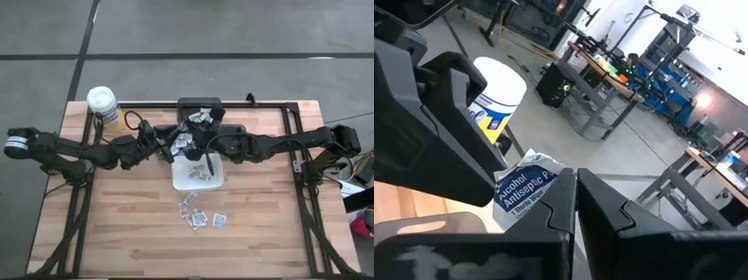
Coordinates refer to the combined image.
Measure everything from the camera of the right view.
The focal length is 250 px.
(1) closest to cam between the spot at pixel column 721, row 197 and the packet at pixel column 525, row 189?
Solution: the packet at pixel column 525, row 189
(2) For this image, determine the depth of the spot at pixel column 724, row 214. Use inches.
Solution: approximately 111.9 in
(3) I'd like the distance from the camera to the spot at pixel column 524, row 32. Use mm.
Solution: approximately 4998 mm
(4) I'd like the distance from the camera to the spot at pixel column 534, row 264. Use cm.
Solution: approximately 3.4 cm
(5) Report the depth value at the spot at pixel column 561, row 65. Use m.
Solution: approximately 3.673 m
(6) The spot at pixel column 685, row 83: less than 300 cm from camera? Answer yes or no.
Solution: no
